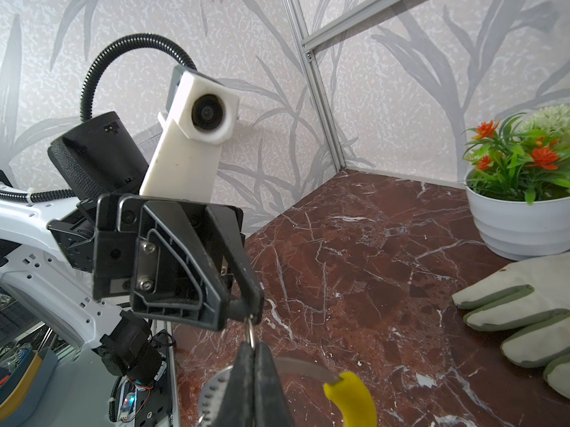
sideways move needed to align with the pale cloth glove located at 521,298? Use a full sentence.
Seen from the wrist camera, the pale cloth glove located at 521,298 is offset from the fingertips by 346 millimeters to the right.
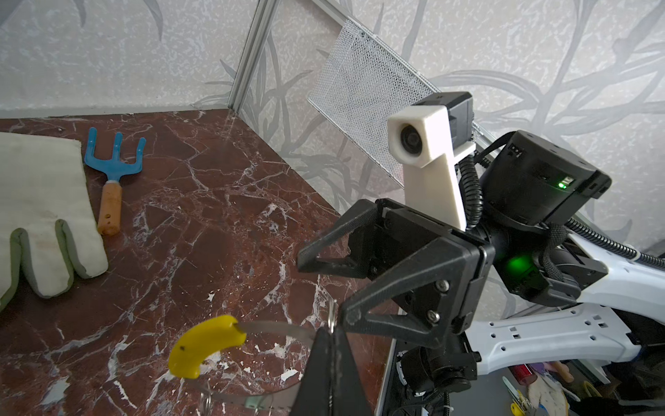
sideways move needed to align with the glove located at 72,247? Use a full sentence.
Seen from the wrist camera, the glove located at 72,247 is offset from the fingertips by 316 millimeters to the left.
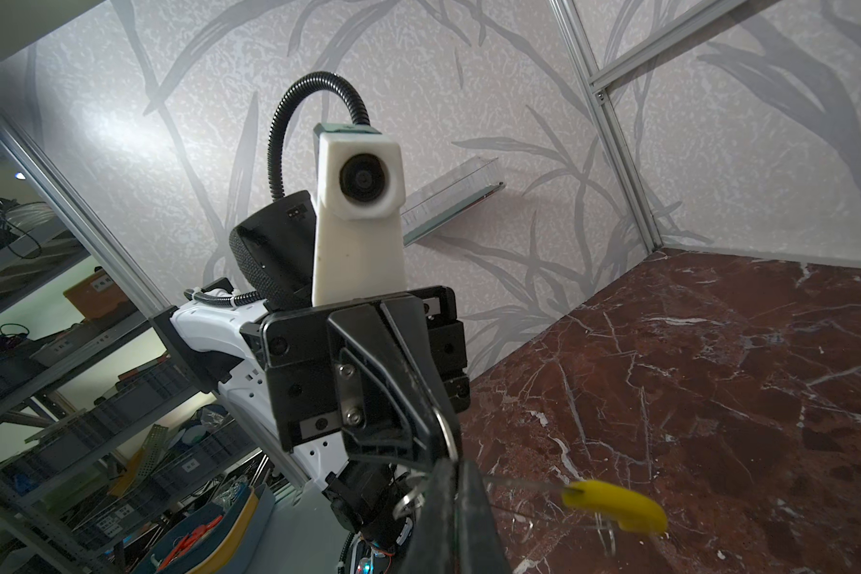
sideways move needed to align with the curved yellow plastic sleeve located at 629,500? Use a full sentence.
Seen from the wrist camera, the curved yellow plastic sleeve located at 629,500 is offset from the fingertips by 68 millimeters to the right.
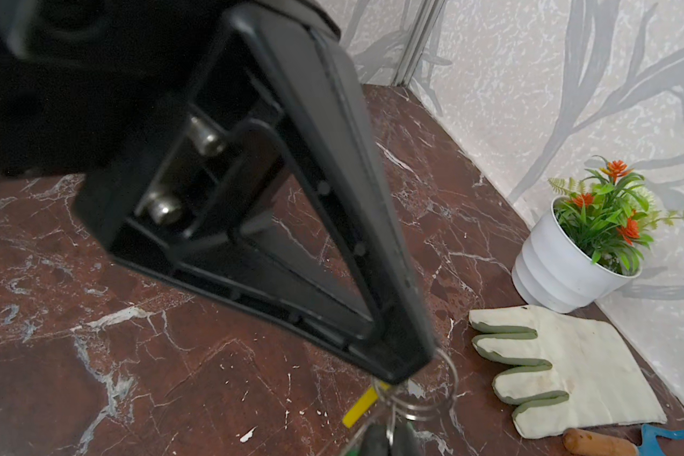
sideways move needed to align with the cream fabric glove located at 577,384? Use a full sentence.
Seen from the wrist camera, the cream fabric glove located at 577,384 is offset from the fingertips by 232 millimeters to the right.
